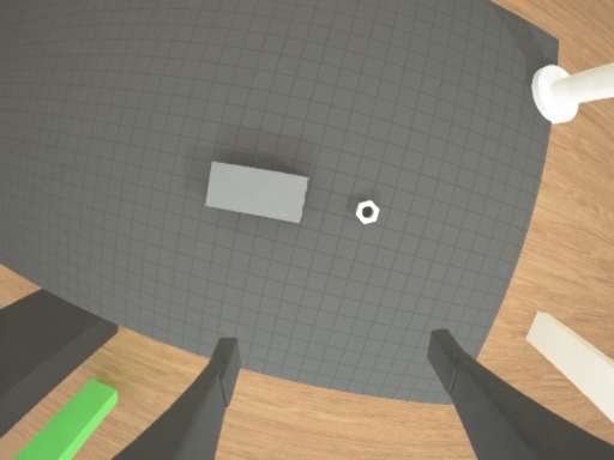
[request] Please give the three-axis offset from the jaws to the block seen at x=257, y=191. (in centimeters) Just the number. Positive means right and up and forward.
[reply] [-7.0, 3.1, 27.2]
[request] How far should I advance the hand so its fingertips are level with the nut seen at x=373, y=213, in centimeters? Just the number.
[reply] 29.0
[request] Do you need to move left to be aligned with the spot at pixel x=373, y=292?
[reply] No.
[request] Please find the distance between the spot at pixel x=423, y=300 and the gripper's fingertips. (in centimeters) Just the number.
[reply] 35.2
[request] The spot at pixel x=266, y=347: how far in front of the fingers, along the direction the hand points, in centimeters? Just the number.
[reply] 29.6
